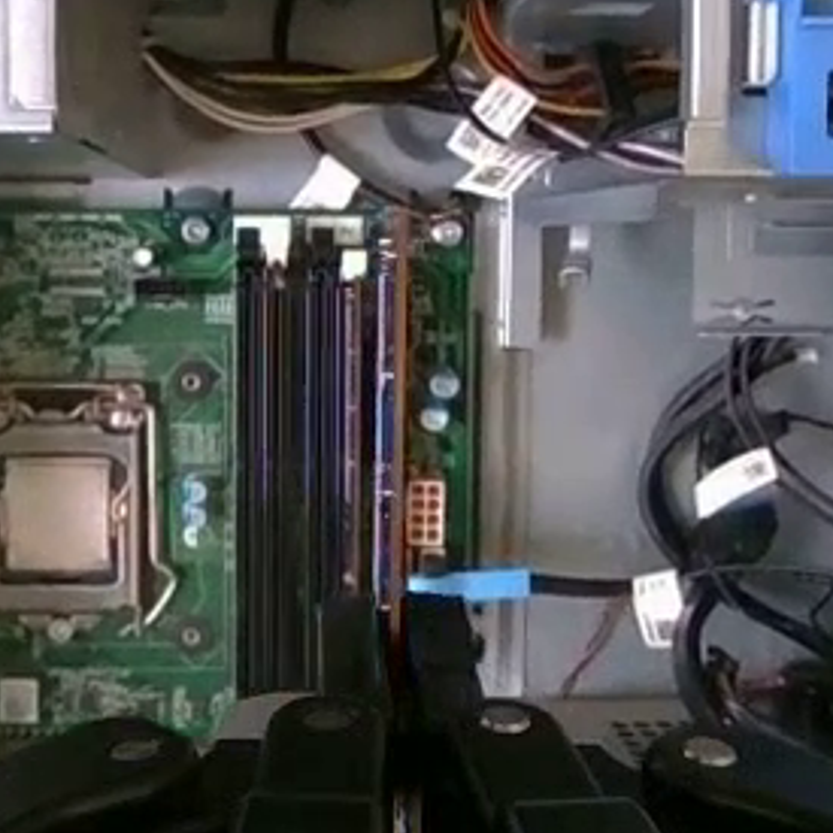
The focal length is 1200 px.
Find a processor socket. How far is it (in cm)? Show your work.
Location: (65, 449)
Endpoints: (60, 384), (70, 614)
Span in the image = √((70 - 60)² + (614 - 384)²) = 230 px
Actual span ≈ 6.7 cm
Distance from the camera = focal length × actual span / span in the image = 1200 × 6.7 / 230 = 35.0 cm
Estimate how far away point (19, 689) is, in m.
0.352
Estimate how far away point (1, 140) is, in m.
0.215
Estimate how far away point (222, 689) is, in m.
0.353
